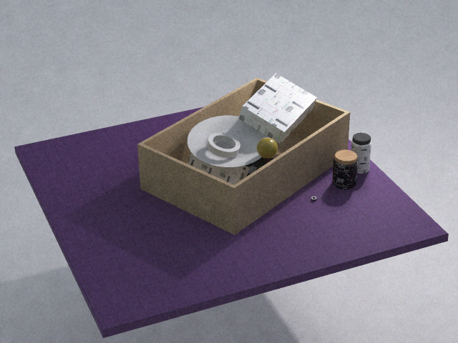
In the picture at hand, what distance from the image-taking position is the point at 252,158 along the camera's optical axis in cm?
318.1

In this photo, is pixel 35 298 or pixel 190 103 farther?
pixel 190 103

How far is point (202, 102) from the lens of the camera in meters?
5.21

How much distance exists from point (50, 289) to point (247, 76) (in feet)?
6.56

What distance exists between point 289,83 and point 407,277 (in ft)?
3.49

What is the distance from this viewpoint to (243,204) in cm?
300.4

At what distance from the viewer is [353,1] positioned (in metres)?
6.35

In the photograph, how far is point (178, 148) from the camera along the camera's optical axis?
10.846 ft

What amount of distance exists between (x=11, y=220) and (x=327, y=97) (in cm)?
183.5

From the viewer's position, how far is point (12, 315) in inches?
149.14

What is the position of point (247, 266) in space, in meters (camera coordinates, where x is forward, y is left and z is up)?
(2.893, -0.055, -0.275)

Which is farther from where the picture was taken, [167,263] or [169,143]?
[169,143]

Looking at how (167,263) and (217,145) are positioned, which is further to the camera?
(217,145)

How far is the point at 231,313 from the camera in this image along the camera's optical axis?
378.8 centimetres

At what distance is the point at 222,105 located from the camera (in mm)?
3416

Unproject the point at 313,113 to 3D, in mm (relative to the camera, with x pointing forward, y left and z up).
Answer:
(3412, -290, 200)

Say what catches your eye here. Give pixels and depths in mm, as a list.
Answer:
- ball (267,148): 3130 mm
- box (277,108): 3274 mm

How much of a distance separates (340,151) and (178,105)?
2085 millimetres
